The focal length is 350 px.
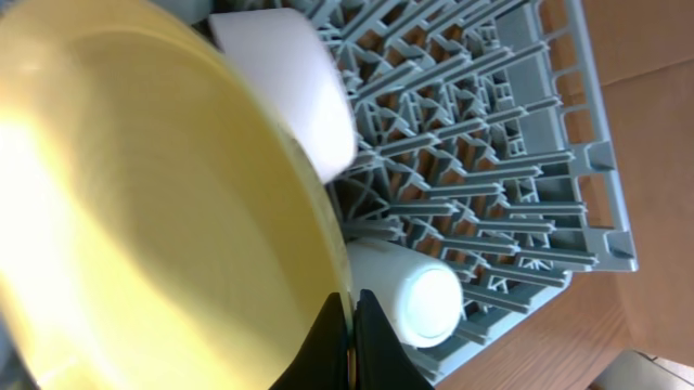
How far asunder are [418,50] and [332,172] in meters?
0.20

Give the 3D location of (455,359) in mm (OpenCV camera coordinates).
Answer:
(108, 159, 336)

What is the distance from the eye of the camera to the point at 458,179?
0.37 metres

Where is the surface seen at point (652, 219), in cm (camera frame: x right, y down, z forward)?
(40.5, 3.4, 45.8)

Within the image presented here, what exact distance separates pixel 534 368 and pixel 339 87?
43.7 cm

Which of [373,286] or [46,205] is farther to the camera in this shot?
[373,286]

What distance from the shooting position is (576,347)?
0.47 meters

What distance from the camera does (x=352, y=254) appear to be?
10.53 inches

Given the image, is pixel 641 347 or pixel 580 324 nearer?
pixel 580 324

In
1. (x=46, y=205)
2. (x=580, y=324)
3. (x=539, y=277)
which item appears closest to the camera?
(x=46, y=205)

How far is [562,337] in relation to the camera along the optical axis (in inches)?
18.09

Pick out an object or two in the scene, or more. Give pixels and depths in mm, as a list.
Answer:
- pale cup (418, 298): 221 mm
- white bowl (287, 87): 170 mm

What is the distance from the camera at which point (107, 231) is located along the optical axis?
0.480 feet

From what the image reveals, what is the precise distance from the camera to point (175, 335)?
149mm

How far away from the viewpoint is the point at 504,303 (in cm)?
31.6

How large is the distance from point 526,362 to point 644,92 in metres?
0.36

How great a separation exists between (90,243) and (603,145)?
42.4 centimetres

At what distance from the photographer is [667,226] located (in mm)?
447
